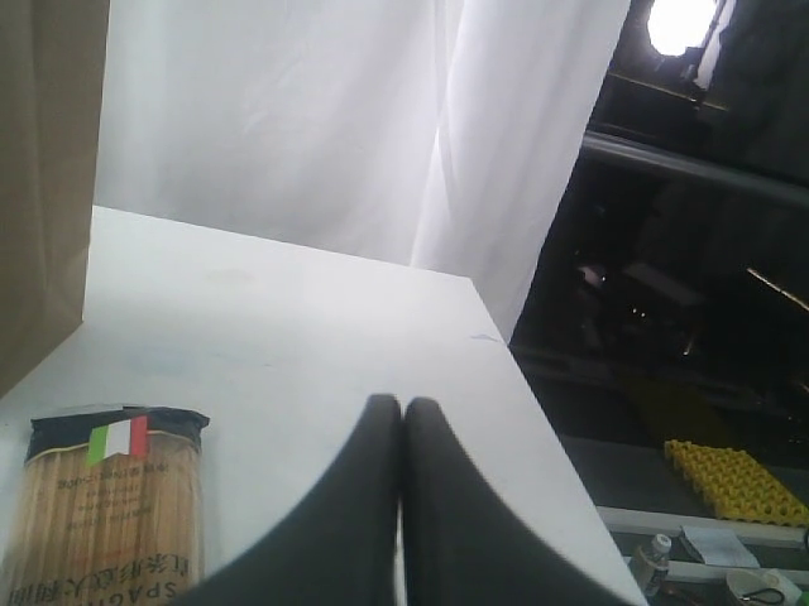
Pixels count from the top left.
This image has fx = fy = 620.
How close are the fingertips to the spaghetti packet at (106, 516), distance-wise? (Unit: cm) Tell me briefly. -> Distance from the claw tips to the spaghetti packet at (106, 516) is estimated at 25.4 centimeters.
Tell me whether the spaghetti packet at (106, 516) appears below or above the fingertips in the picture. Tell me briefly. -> The spaghetti packet at (106, 516) appears below the fingertips in the picture.
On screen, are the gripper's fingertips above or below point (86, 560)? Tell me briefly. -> In the image, the gripper's fingertips are above point (86, 560).
